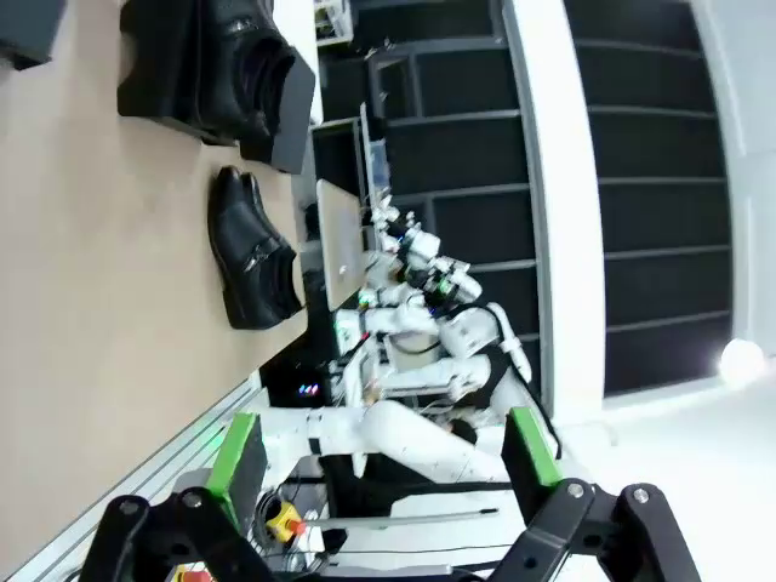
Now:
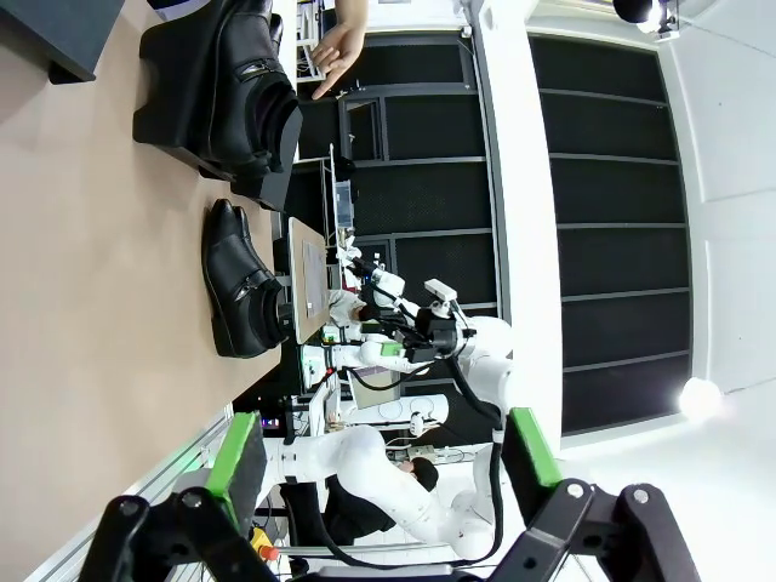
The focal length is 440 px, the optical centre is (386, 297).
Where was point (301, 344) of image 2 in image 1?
[333, 310]
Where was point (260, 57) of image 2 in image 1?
[245, 14]
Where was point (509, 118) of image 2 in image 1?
[543, 71]
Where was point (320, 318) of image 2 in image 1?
[355, 282]
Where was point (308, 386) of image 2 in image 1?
[343, 352]
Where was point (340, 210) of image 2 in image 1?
[375, 170]
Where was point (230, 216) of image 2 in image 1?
[238, 183]
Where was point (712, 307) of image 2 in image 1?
[754, 265]
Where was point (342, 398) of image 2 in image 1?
[381, 361]
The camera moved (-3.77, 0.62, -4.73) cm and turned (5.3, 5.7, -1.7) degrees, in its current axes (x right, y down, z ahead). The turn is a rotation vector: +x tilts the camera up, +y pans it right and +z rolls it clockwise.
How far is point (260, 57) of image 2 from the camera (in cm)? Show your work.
In image 1: (245, 14)
Lens distortion: too large to triangulate
Depth: about 47.6 cm
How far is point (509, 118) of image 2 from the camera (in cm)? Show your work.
In image 1: (543, 71)
Lens distortion: too large to triangulate
Depth: about 437.4 cm
